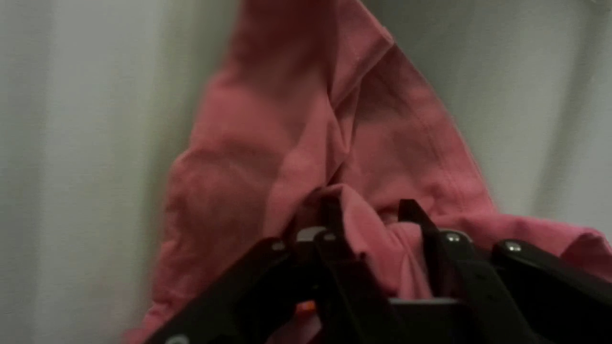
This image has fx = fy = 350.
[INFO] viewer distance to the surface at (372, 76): 18.5 cm
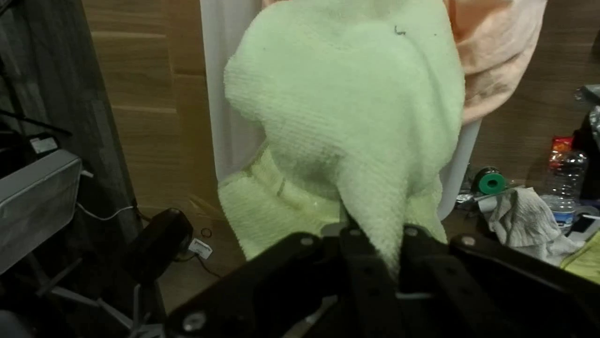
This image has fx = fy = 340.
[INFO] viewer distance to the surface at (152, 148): 87.1 cm
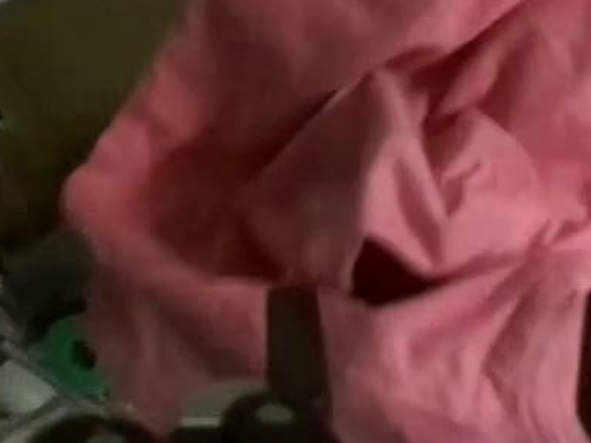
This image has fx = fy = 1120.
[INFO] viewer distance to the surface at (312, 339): 14.7 cm
